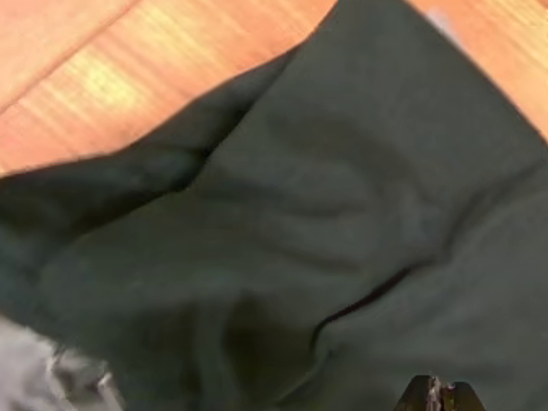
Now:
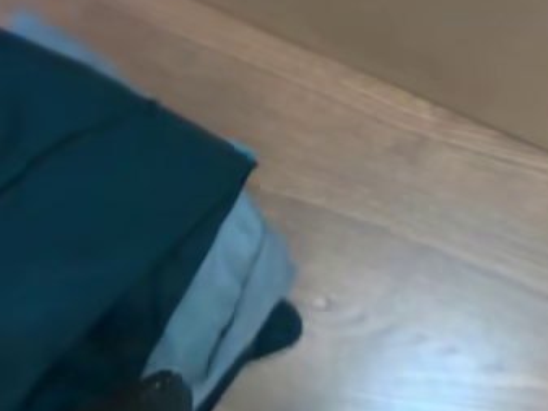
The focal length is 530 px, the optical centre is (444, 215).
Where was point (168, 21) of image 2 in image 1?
[499, 15]
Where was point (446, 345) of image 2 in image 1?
out of view
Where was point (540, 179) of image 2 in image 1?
out of view
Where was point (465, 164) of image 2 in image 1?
out of view
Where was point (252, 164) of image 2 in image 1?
out of view
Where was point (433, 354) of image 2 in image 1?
out of view
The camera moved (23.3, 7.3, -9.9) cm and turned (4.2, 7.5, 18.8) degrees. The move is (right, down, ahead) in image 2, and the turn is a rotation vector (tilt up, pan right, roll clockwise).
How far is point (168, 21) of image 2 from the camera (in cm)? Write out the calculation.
Same point in image 1: (499, 15)
Lens distortion: small
Corrected for the turn = (499, 15) rotated by (-4.2, -7.5, -18.8) degrees = (371, 62)
Parallax in x = 371 - 168 = 203 px
Pixels from centre = 371 - 444 = -73 px
Depth = (focal length · move right - pixels from centre · move ahead) / parallax = (530 · 23.3 - (-73) · (-9.9)) / 203 = (12349 - 722.7) / 203 = 11626.3 / 203 = 57.3 cm
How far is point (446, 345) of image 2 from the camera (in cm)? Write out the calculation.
Same point in image 1: out of view, so can't triangulate
Depth by eye ≈ 52.6 cm
